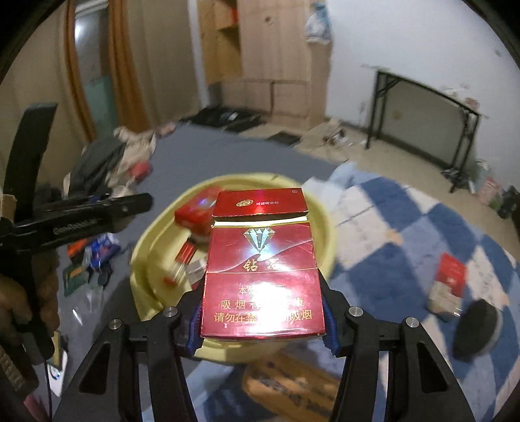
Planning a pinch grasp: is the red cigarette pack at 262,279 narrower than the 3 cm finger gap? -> Nope.
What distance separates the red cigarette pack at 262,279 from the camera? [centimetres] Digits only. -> 9.2
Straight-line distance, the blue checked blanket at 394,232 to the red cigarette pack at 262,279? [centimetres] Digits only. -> 29.2
